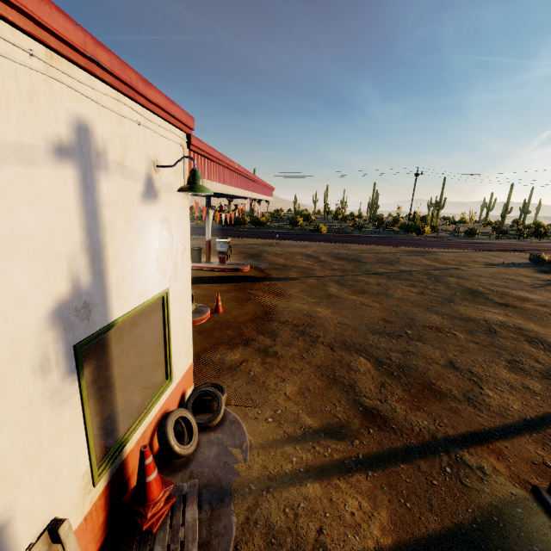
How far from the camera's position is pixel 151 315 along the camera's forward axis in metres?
3.76

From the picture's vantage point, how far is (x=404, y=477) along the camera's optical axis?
410 cm

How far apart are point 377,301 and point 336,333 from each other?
3.99 metres

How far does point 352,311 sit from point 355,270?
670 cm

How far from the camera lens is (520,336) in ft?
29.0

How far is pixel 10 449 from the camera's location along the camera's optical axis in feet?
6.28

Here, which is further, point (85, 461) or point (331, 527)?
point (331, 527)

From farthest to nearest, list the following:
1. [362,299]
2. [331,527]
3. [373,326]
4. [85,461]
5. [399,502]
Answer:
[362,299], [373,326], [399,502], [331,527], [85,461]

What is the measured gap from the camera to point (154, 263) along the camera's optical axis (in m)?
3.64

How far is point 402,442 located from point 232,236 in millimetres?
24643

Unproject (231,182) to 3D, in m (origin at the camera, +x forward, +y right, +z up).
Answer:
(7.23, -1.16, 2.43)

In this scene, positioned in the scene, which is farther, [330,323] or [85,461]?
[330,323]

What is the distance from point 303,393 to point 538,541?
367cm

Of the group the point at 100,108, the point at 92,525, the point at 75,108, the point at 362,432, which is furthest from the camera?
the point at 362,432

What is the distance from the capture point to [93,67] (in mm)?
2301

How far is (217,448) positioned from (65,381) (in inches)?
114

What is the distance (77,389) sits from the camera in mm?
2471

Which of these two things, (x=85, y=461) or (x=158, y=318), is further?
(x=158, y=318)

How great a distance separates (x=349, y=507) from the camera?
11.8 feet

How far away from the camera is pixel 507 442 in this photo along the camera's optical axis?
190 inches

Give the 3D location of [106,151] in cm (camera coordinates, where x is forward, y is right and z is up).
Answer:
(260, -160, 118)

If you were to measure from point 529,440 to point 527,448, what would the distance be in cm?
26

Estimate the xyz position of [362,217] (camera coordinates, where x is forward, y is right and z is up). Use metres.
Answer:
(67.00, 21.25, 14.13)
